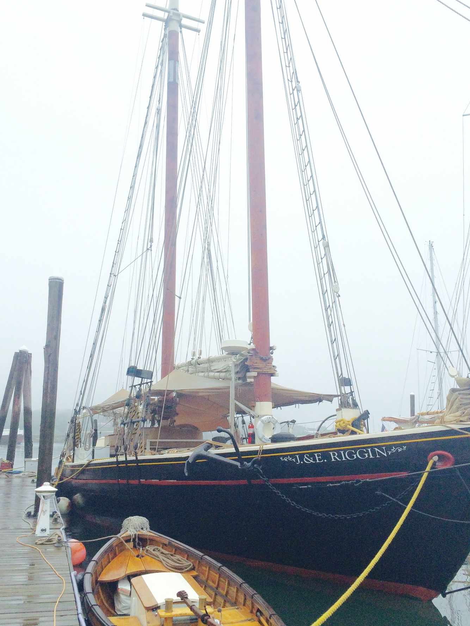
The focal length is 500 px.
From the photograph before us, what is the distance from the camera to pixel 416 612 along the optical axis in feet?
26.6

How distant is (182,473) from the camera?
10149mm

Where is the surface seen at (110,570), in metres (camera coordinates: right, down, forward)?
(-1.74, 3.61, 7.00)

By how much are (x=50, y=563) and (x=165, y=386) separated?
6294mm

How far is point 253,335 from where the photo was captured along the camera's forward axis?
12.0 meters

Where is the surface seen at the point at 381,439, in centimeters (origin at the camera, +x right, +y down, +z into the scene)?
(227, 195, 777)

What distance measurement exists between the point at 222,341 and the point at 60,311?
16.5 feet

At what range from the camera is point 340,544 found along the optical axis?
27.7 feet

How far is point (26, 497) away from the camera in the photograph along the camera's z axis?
13706mm

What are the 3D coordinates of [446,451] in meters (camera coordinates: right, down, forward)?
(3.12, 2.05, 7.45)

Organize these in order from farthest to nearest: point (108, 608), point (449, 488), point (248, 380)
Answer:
point (248, 380), point (449, 488), point (108, 608)

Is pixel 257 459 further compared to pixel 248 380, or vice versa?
pixel 248 380

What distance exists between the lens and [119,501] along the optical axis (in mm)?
12745

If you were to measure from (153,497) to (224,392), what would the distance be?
320cm

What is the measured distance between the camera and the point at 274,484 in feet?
28.8

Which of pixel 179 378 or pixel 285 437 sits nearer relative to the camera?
pixel 285 437

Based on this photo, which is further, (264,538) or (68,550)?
(264,538)

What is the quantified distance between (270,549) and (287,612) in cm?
118

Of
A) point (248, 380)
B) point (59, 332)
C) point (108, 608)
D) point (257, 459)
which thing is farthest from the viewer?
point (59, 332)

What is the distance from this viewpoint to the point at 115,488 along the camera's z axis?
1271 centimetres

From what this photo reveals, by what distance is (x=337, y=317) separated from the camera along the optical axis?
11.9 m

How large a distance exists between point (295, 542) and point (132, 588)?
138 inches

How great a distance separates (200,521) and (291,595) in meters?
2.30
